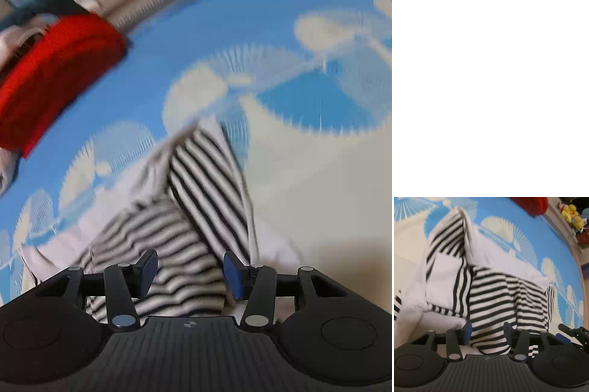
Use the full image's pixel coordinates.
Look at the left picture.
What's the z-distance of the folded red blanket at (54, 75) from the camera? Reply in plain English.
Along the camera's viewing axis, the folded red blanket at (54, 75) is 509 mm out.
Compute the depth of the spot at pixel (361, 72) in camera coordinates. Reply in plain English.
The camera is separated from the spot at pixel (361, 72) by 242 mm.
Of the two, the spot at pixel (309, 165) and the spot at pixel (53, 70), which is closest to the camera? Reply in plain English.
Between the spot at pixel (309, 165) and the spot at pixel (53, 70), the one more in the foreground is the spot at pixel (309, 165).
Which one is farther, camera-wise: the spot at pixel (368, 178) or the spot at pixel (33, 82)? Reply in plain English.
From the camera's viewpoint, the farther of the spot at pixel (368, 178) and the spot at pixel (33, 82) is the spot at pixel (33, 82).
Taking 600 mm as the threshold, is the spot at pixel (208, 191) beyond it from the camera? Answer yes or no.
no
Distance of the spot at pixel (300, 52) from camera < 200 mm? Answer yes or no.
no
